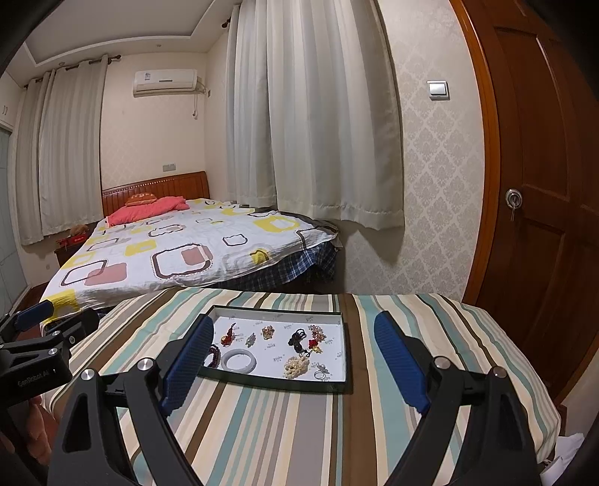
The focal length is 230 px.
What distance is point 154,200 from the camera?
207.2 cm

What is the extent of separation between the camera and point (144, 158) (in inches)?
85.93

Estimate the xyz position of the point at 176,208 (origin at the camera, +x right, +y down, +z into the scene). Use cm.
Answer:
(-119.5, -50.0, 212.3)

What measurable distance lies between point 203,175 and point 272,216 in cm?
184.1

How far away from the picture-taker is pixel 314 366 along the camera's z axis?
0.41 metres

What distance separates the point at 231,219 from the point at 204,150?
6.153ft

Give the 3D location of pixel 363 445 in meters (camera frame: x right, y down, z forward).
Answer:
(0.105, 0.280, 0.239)

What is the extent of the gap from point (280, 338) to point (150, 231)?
1289 millimetres

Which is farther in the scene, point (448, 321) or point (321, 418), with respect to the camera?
point (448, 321)

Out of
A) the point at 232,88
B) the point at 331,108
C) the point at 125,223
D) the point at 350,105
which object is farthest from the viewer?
the point at 125,223

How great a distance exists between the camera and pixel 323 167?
1.06 meters

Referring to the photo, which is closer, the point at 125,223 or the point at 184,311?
the point at 184,311

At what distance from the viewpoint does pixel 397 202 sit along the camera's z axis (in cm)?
87.9

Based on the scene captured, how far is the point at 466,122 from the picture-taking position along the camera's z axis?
548 millimetres

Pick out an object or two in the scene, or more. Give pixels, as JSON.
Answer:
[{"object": "small silver ring", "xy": [321, 374]}]

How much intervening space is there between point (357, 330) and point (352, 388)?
0.555 feet

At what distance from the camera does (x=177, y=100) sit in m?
2.18

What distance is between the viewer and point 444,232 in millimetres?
767
